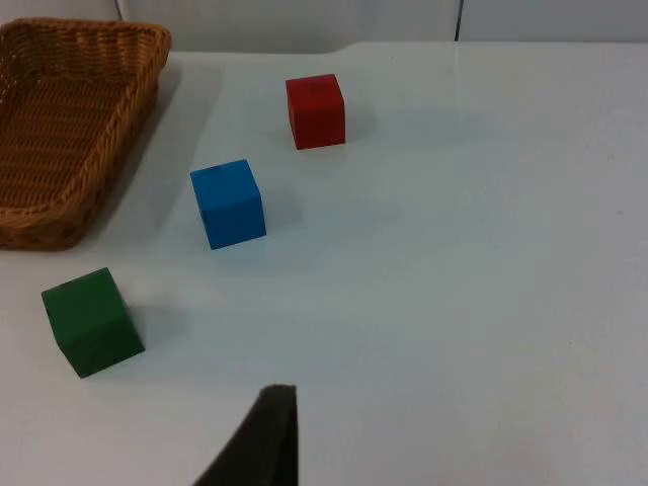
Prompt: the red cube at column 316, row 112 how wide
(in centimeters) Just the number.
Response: 5.4

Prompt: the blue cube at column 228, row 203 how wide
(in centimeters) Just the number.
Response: 5.0

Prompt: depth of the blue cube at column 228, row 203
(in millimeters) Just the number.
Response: 497

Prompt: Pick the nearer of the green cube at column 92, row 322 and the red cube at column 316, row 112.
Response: green cube

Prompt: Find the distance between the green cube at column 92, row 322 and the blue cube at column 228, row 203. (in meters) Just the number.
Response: 0.140

